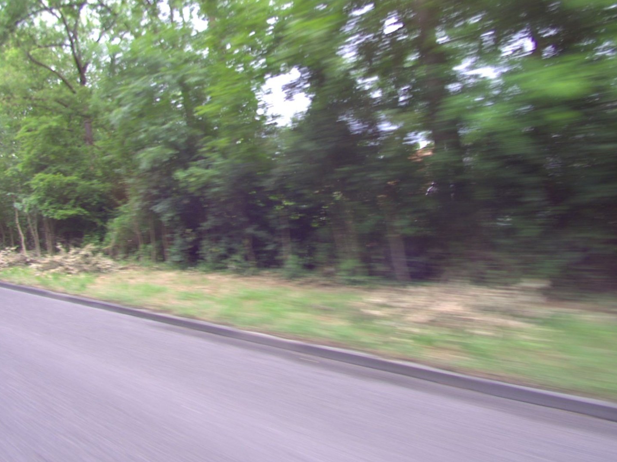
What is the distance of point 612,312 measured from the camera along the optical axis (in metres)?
5.61

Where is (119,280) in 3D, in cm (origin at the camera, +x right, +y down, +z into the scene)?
(-485, 123, 1062)

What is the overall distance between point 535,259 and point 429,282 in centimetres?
184

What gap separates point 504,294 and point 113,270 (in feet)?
34.0

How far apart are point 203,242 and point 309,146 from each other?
6.88 metres

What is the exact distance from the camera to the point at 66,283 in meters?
9.68

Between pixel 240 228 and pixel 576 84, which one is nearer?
pixel 576 84

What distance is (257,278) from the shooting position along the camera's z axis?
410 inches

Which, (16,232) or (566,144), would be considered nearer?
(566,144)

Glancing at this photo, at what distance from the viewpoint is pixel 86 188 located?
638 inches

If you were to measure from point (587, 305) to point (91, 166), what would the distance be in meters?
19.6

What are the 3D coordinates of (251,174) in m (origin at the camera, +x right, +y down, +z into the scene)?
(-1.45, -1.38, 10.73)

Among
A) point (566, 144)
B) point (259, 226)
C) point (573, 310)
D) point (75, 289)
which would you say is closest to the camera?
point (573, 310)

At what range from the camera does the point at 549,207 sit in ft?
21.7

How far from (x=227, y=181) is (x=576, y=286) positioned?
292 inches

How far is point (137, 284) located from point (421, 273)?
6.09 metres

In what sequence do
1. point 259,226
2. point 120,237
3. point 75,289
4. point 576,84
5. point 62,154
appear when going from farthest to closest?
point 62,154 → point 120,237 → point 259,226 → point 75,289 → point 576,84

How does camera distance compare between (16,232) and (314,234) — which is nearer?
(314,234)

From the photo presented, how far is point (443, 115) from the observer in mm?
6801

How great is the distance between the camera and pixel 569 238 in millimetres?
6456

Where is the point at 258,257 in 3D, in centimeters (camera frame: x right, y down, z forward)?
(-153, 79, 1303)

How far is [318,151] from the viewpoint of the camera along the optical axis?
8302 mm

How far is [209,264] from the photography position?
12.8 metres
